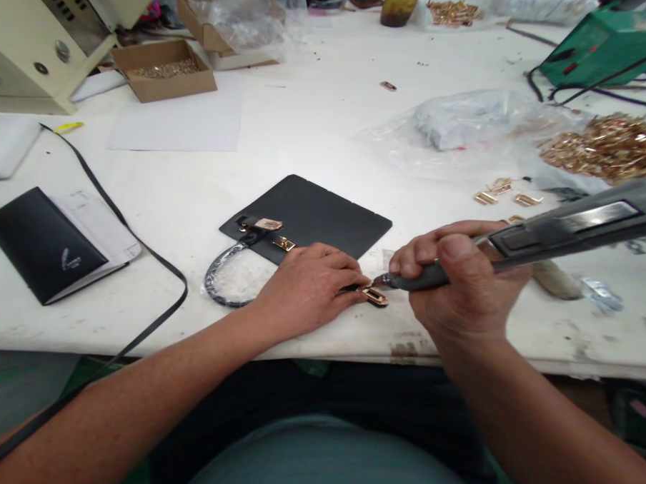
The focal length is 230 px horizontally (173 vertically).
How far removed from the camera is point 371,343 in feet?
0.847

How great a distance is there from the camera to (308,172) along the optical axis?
36.3 centimetres

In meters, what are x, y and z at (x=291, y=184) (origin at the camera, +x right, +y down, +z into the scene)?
(-0.051, -0.119, 0.349)

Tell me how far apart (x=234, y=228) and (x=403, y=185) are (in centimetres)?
27.7

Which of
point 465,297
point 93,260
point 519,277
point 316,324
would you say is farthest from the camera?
point 93,260

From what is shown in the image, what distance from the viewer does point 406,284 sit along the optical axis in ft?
0.691

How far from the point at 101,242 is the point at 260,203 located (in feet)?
0.728

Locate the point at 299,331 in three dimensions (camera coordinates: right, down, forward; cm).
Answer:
(-2.2, 10.6, 19.8)

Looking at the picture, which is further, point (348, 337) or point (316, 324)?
point (348, 337)

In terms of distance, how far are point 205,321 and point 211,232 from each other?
152 millimetres

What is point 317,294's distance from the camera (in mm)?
205

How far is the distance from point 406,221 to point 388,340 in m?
0.209

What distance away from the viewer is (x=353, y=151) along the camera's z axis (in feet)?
1.279

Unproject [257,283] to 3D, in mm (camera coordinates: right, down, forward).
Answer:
(-84, 69, 275)

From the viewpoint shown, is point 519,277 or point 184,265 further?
point 184,265

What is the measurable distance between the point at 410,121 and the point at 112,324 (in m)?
0.599

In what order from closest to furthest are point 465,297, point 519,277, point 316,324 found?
point 465,297
point 519,277
point 316,324

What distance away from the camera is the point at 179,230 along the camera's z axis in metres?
0.297

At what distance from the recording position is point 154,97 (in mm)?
397

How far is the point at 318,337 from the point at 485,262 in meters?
0.195

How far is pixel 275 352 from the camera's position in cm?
23.6

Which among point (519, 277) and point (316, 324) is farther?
point (316, 324)

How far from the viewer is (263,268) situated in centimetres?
28.7
